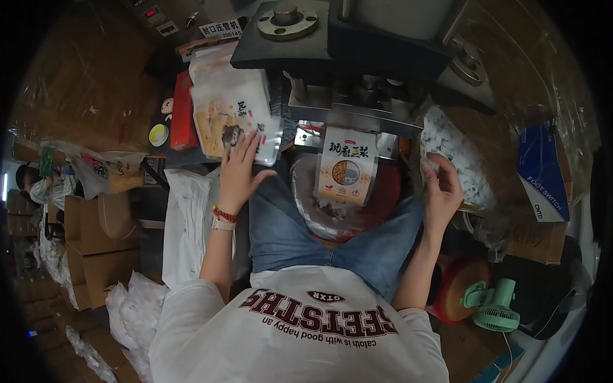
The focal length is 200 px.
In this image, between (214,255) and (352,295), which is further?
(214,255)

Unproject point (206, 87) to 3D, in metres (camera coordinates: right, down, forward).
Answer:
(-0.223, -0.235, 0.361)

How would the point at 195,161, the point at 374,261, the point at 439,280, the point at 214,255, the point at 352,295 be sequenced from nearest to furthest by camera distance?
1. the point at 352,295
2. the point at 214,255
3. the point at 195,161
4. the point at 374,261
5. the point at 439,280

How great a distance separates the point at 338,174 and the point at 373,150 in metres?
0.079

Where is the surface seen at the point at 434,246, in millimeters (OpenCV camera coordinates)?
(215, 90, 274)

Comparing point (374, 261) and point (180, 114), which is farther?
point (374, 261)

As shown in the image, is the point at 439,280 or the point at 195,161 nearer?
the point at 195,161

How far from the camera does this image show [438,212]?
249 millimetres

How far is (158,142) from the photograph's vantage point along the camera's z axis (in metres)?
0.409

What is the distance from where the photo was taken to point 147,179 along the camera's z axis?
918 millimetres

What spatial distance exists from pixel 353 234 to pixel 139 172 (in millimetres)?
706

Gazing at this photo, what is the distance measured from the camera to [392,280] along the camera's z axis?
0.474 metres

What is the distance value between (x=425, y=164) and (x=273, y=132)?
0.299 m

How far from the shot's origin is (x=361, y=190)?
366 millimetres

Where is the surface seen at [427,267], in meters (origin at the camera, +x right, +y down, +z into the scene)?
(0.216, 0.133, 0.288)

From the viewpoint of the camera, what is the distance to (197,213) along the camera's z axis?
459mm

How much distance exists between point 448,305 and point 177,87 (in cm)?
116.9

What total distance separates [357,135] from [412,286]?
11.83 inches

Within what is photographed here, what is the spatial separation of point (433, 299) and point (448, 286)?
0.388 feet

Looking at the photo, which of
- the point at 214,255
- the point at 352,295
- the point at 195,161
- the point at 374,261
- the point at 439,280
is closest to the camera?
the point at 352,295

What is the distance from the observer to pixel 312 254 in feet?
1.662

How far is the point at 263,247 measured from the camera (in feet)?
1.653

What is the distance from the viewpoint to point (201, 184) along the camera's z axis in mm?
493
